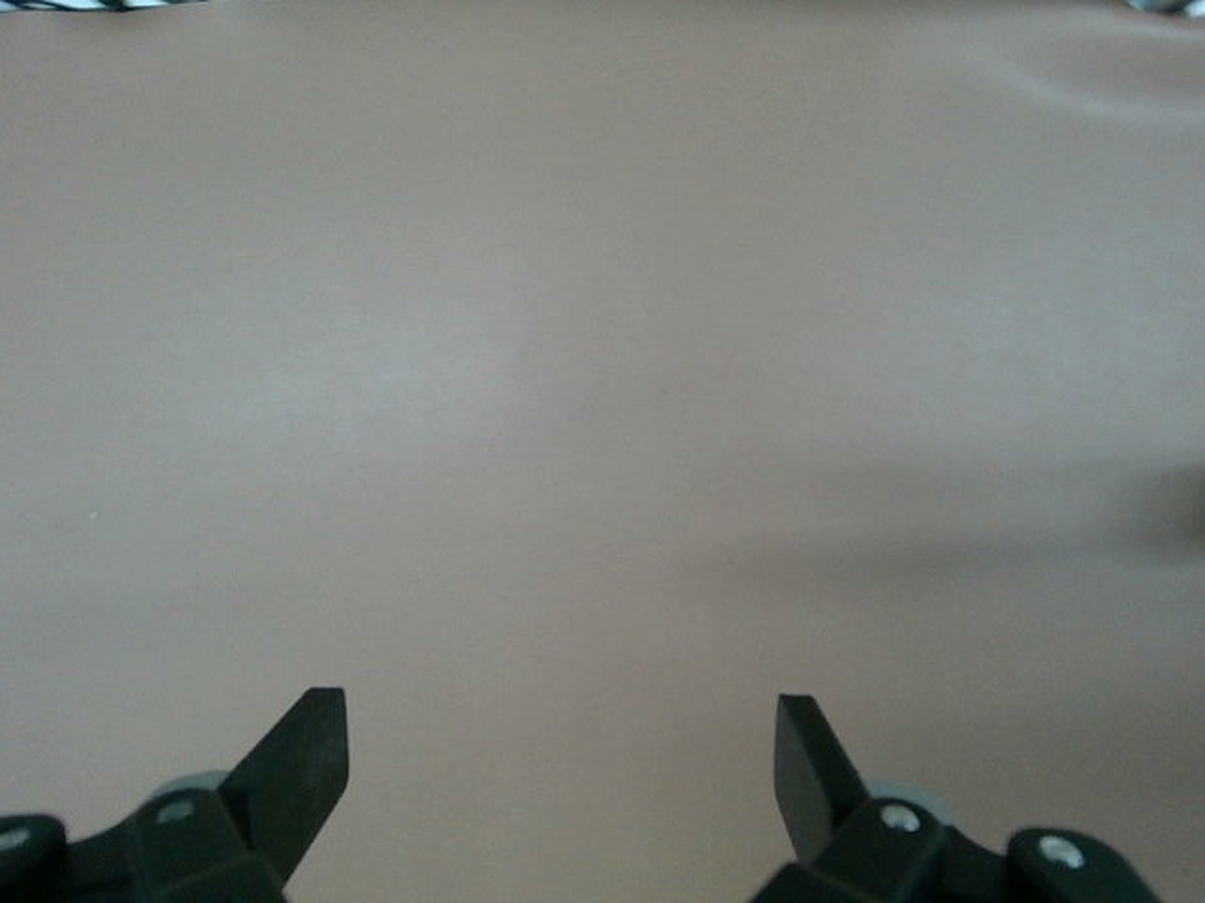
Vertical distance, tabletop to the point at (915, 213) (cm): 0.0
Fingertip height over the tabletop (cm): 45.9
